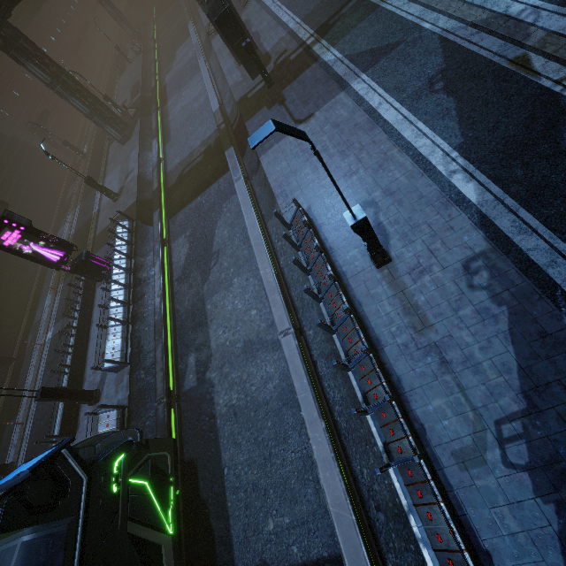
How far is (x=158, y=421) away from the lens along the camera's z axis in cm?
1186

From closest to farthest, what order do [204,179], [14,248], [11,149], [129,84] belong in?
[14,248], [204,179], [11,149], [129,84]

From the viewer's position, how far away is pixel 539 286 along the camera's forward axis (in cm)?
662

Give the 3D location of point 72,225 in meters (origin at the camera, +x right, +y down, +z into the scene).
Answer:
(-20.06, -5.53, 27.03)

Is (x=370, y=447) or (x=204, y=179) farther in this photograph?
(x=204, y=179)

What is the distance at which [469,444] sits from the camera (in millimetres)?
6219

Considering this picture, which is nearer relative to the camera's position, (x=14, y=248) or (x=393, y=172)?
(x=393, y=172)

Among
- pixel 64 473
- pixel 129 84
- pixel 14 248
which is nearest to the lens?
pixel 64 473

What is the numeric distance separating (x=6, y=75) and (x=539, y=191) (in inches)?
2252

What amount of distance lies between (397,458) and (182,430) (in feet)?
29.7

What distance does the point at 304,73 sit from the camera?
1559 centimetres

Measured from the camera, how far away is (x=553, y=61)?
8.55m

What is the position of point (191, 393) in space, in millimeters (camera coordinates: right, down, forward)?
(-4033, 4890, 12469)

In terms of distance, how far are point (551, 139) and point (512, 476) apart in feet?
27.9

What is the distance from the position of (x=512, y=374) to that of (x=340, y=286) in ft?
14.8

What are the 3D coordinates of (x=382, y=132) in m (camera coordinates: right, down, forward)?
(3.87, -5.86, 11.00)

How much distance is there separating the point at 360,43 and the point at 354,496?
18.8 meters

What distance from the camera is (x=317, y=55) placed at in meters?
15.6

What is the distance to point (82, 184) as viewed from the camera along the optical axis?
30625mm

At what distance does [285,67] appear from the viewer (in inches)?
669

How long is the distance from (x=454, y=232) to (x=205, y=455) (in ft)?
38.2

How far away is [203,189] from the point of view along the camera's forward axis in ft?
61.4

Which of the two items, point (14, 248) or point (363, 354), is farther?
point (14, 248)
